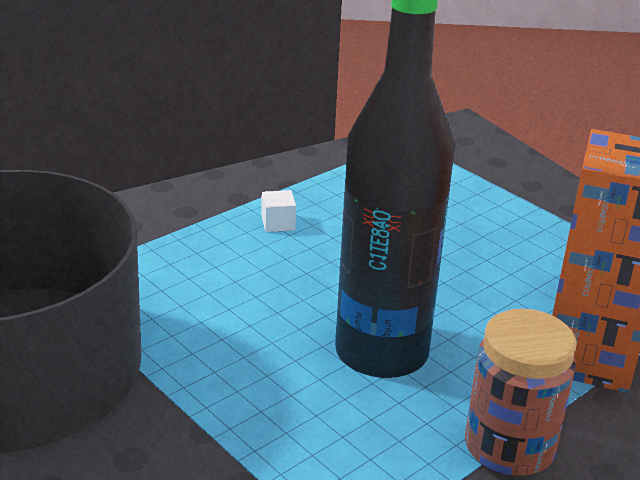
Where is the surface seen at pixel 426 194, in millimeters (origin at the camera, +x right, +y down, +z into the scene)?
(73, -31, 695)

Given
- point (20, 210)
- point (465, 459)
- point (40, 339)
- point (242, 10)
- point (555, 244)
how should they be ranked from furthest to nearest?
point (242, 10)
point (555, 244)
point (20, 210)
point (465, 459)
point (40, 339)

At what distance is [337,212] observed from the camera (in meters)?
0.985

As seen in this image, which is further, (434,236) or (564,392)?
(434,236)

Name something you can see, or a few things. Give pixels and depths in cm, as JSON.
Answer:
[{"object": "box", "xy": [604, 264], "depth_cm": 72.4}, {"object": "jar", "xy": [520, 391], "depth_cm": 65.0}]

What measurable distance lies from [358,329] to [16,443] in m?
0.258

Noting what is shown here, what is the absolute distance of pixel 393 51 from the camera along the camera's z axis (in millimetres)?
665

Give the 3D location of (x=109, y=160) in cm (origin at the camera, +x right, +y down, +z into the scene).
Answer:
(-28.1, -10.6, 134.3)

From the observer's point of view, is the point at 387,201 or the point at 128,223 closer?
the point at 387,201

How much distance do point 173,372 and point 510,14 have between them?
3461 millimetres

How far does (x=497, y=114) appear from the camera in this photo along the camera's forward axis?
10.867 feet

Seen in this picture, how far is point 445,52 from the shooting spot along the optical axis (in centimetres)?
374.9

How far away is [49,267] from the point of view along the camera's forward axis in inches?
33.10

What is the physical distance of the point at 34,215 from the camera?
816 mm

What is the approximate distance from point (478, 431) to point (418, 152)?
195 mm

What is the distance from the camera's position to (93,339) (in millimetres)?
687

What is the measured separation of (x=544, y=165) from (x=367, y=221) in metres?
0.436

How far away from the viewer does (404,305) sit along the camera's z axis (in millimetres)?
743
